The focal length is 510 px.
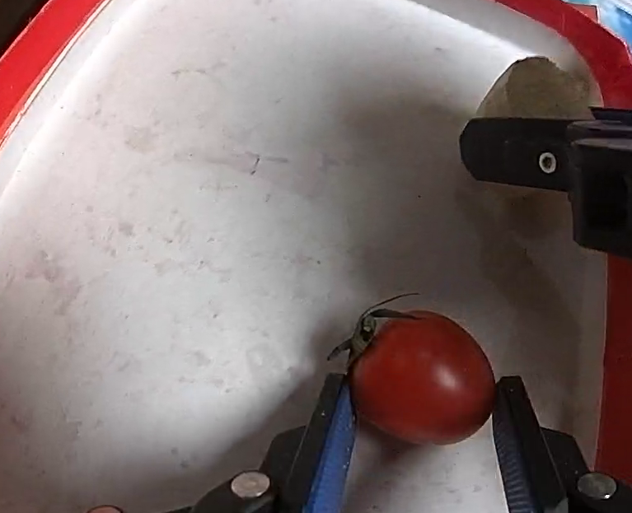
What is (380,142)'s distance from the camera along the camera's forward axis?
0.160m

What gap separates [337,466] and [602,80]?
0.182 metres

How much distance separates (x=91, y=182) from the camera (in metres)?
0.142

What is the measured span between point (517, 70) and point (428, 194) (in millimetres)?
47

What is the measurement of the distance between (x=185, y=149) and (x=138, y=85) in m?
0.033

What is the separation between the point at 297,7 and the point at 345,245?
0.099 metres

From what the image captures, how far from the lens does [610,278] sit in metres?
0.139

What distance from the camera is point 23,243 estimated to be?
0.133m

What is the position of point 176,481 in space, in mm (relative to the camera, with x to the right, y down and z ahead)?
(-37, 55, 115)

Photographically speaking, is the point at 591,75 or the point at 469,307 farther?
the point at 591,75

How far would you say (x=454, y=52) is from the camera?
0.182m

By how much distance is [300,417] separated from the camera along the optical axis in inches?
4.91

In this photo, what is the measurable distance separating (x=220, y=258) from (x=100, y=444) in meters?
0.060

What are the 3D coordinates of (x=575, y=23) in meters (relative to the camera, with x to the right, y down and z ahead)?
(0.101, -0.097, 0.171)

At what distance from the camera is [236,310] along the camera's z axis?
0.133 m

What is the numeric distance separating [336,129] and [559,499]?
0.413 ft

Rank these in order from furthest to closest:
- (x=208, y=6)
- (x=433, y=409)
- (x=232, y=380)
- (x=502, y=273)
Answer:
1. (x=208, y=6)
2. (x=502, y=273)
3. (x=232, y=380)
4. (x=433, y=409)

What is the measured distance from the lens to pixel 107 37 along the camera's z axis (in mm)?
164

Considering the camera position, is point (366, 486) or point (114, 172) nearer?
point (366, 486)

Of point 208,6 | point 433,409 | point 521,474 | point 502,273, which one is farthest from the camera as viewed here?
point 208,6

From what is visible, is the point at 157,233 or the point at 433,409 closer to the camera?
the point at 433,409

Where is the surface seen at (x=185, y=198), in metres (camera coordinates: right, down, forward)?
(-0.038, -0.016, 0.144)

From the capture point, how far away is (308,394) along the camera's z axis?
5.02 inches
